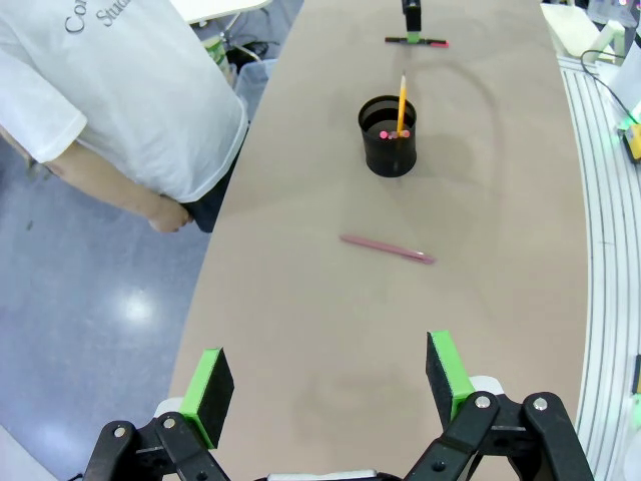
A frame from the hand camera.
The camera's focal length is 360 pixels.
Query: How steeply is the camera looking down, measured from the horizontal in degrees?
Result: 65
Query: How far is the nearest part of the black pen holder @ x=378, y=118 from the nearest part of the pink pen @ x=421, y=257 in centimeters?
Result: 10.2
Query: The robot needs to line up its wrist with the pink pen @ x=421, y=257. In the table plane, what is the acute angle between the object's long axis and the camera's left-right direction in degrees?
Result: 20
